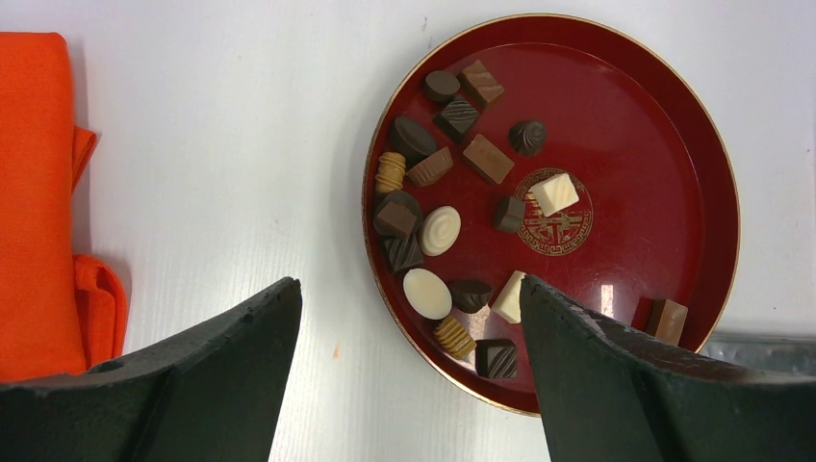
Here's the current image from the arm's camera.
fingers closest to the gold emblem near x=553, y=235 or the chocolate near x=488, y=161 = the chocolate
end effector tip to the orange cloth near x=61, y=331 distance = 24.0 cm
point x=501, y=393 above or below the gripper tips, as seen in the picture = below
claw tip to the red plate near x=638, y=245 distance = 26.5 cm
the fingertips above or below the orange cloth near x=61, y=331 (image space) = above
